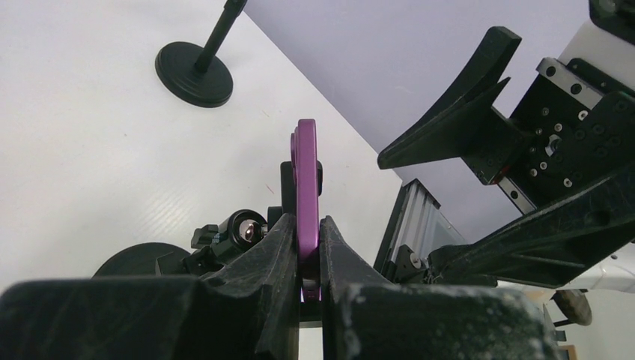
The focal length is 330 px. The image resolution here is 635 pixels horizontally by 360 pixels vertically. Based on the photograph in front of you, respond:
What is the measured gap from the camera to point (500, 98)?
24.15 inches

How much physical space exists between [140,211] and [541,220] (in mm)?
355

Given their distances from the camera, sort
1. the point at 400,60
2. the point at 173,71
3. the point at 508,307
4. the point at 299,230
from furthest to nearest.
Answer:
the point at 400,60, the point at 173,71, the point at 299,230, the point at 508,307

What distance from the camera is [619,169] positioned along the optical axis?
0.506 ft

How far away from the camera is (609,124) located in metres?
0.169

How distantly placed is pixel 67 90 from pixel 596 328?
2.820 meters

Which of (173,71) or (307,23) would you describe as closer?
(173,71)

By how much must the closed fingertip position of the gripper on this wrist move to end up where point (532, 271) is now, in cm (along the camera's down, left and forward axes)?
(3.7, -13.3, 4.6)

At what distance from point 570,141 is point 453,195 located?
603mm

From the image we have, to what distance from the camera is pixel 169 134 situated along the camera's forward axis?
0.412 meters

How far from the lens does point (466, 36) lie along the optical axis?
57.9 cm

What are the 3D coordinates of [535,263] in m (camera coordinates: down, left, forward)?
(0.048, -0.129, 0.193)

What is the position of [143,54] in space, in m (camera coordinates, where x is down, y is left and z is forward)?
(-0.178, 0.246, 0.444)

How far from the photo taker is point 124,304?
0.032 metres

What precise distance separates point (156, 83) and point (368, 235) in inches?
15.85

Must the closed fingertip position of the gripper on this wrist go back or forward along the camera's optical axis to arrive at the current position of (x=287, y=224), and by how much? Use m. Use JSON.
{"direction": "back", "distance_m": 0.025}

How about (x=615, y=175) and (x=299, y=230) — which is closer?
(x=299, y=230)

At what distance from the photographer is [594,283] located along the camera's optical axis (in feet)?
1.359

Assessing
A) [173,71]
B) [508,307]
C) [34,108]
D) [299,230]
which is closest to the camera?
[508,307]

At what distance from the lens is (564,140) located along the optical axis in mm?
191

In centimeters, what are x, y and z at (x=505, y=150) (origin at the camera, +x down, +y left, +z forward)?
(-2.4, -13.0, 22.9)

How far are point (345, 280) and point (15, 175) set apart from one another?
355 mm

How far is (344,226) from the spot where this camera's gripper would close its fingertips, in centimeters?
40.5

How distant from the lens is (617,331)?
1965 millimetres

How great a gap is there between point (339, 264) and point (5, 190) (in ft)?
1.119

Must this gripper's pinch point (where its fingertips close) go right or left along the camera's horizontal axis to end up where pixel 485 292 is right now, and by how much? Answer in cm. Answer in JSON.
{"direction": "right", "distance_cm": 2.1}

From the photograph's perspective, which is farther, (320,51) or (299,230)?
(320,51)
